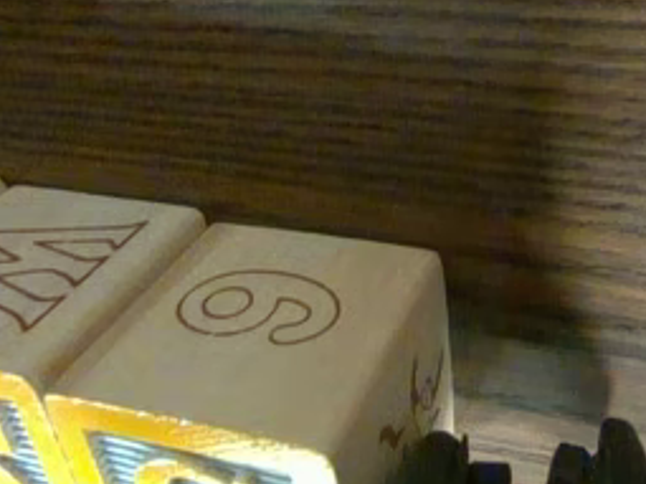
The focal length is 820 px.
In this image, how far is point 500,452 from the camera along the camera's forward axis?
108 millimetres

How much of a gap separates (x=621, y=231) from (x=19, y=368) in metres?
0.061

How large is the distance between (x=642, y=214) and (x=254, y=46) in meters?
0.044

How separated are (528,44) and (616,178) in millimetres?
16

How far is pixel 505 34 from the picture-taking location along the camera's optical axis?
76 mm

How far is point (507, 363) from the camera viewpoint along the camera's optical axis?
0.324 ft

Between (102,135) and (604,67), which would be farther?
(102,135)

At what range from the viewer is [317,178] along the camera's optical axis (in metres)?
0.095

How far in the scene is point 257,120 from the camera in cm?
9.4

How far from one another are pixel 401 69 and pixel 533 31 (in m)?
0.015

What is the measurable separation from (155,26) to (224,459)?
47mm

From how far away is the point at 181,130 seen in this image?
10.0 cm

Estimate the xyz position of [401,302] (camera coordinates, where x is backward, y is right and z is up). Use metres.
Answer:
(-0.086, 0.008, -0.006)

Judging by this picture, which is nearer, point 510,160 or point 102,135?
point 510,160

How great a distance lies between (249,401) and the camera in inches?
3.08

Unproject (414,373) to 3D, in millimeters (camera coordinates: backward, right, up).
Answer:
(-88, 10, -14)

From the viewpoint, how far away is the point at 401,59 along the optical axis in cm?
8.2

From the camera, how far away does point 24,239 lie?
104mm

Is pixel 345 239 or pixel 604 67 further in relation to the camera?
pixel 345 239

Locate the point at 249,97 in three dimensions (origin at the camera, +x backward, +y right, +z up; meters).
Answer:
(-0.093, -0.008, 0.016)
